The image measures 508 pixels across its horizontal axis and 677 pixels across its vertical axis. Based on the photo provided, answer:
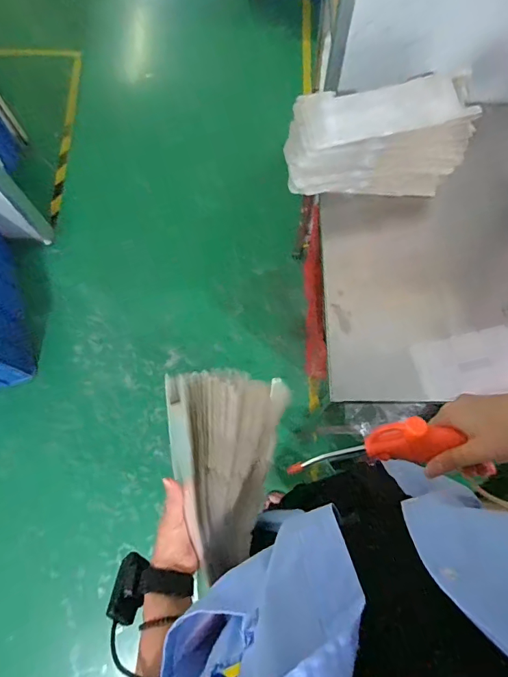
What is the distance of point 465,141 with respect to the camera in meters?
0.800

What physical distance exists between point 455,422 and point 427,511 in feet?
0.378

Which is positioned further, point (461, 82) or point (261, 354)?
point (261, 354)

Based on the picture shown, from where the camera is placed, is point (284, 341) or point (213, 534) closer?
point (213, 534)

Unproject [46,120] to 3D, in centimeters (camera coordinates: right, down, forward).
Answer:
(-96.1, -101.5, 197.6)

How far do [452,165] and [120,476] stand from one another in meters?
1.324

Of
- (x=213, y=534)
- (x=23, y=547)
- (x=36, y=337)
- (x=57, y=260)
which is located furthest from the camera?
(x=57, y=260)

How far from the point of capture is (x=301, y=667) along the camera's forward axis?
0.210 metres

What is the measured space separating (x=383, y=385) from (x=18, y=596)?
1.205 m

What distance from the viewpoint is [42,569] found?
49.98 inches

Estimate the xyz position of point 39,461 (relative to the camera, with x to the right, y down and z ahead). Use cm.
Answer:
(-68.0, 38.8, 136.1)

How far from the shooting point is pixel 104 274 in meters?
1.724

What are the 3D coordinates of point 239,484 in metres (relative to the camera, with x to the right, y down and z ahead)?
(-0.016, 0.160, 0.466)

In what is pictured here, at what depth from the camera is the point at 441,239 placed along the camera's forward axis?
3.341 feet

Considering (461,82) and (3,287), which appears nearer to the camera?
(461,82)

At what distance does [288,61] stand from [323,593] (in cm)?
263.6

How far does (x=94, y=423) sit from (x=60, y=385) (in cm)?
17.5

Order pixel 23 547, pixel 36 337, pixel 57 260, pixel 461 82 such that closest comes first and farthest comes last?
pixel 461 82 → pixel 23 547 → pixel 36 337 → pixel 57 260

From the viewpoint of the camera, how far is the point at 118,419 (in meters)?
1.506

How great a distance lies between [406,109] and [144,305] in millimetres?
1223

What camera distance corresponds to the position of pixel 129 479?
4.712 feet

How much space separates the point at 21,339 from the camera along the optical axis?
1.388 meters

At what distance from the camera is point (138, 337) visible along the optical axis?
5.291 ft
